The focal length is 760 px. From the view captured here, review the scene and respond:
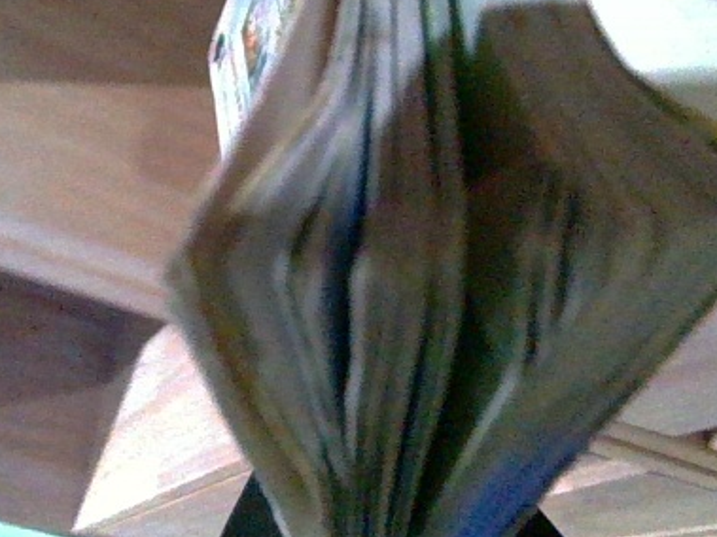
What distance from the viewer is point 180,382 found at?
2.167ft

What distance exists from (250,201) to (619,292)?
0.033 m

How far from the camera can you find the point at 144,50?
0.317 m

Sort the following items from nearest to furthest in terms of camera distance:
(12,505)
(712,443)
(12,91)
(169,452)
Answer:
(12,91) → (712,443) → (169,452) → (12,505)

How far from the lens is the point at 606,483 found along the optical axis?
0.482 meters

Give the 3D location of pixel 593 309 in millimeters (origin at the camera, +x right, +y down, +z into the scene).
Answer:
(20, 3, 67)

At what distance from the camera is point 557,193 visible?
0.066 m

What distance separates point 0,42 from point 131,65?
5.3cm

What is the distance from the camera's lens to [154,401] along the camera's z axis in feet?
2.329

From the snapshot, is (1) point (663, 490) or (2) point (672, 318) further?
(1) point (663, 490)

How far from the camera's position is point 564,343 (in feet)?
0.221

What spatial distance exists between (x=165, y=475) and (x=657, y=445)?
0.383 meters

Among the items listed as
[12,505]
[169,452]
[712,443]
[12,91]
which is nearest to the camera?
[12,91]

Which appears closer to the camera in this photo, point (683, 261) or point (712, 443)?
point (683, 261)

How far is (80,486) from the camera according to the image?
32.94 inches

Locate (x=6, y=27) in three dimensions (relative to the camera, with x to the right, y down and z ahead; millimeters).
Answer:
(-140, -96, 283)

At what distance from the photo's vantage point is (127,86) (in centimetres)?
30.4

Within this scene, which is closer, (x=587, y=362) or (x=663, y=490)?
(x=587, y=362)

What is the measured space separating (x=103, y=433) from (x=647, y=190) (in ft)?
2.798

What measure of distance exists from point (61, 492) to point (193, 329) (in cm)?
85.5

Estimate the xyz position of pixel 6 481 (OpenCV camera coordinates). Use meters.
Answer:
(-0.378, 0.229, 0.793)

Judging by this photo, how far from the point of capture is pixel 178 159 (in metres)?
0.303
